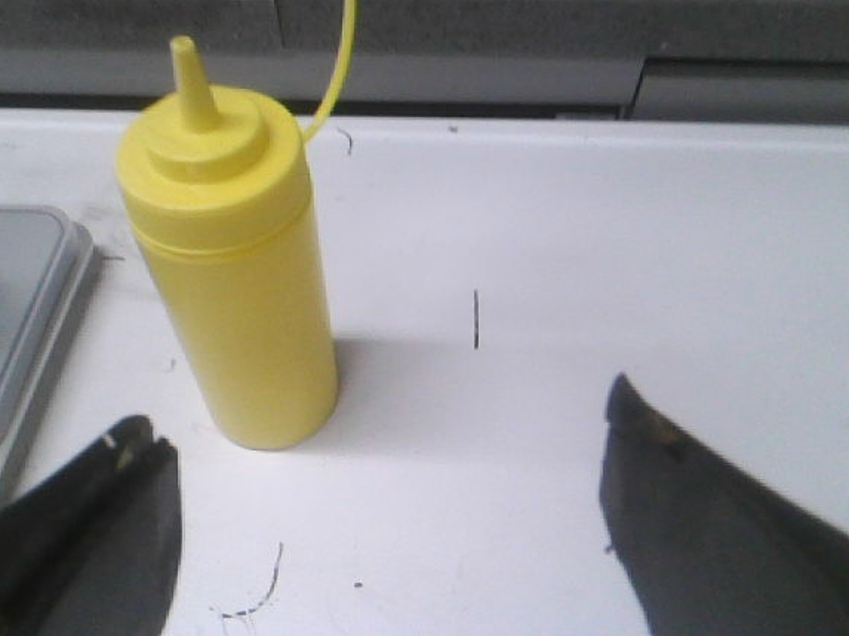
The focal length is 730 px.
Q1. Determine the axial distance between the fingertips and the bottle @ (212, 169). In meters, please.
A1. 0.113m.

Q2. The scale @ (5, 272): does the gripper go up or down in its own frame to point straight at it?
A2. Down.

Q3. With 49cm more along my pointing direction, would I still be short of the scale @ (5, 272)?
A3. No.

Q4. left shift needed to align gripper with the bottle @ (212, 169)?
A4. Yes.

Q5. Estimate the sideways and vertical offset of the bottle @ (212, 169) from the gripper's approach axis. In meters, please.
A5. Left 0.050m, then up 0.021m.

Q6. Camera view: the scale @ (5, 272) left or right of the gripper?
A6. Left.

